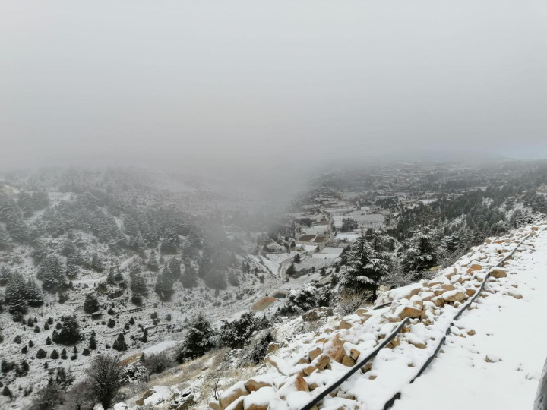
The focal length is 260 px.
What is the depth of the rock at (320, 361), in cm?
346.9
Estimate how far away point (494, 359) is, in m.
3.725
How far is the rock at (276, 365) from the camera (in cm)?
378.3
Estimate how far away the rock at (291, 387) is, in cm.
298.8
